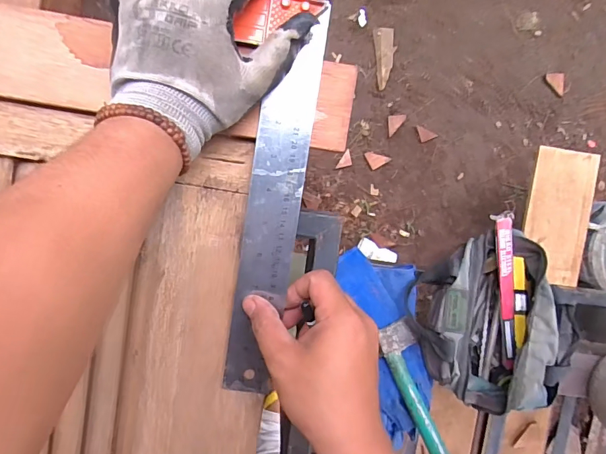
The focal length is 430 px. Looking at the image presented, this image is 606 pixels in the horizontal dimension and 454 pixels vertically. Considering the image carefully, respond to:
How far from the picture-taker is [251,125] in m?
0.32

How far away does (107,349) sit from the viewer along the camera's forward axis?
0.35 metres

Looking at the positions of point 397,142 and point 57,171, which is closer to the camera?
point 57,171

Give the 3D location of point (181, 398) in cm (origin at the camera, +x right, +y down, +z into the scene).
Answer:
(-9.8, 14.0, 35.0)

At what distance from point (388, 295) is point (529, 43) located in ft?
3.64

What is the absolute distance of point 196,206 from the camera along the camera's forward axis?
336mm

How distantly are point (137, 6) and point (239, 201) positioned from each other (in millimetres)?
146

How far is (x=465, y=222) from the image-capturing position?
60.14 inches

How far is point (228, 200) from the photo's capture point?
0.34 metres

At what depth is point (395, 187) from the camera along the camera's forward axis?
150.4cm

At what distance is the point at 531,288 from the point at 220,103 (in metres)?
0.75

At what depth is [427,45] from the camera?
1.43 metres

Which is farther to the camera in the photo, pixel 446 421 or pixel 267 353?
pixel 446 421

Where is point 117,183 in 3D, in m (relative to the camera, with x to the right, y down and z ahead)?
(-0.093, -0.022, 0.216)

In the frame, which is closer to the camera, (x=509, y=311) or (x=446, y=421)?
(x=509, y=311)

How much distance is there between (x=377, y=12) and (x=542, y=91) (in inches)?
24.58

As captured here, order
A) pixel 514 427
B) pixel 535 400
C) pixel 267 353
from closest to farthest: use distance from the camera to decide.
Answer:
pixel 267 353 → pixel 535 400 → pixel 514 427

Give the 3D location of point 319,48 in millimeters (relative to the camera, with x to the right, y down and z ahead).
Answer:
(12, -132, 319)

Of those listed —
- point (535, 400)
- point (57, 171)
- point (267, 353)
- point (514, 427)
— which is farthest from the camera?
point (514, 427)

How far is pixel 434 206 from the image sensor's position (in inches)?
59.34

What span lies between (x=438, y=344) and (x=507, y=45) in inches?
44.88

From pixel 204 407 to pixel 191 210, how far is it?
161mm

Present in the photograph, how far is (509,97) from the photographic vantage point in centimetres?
147.2
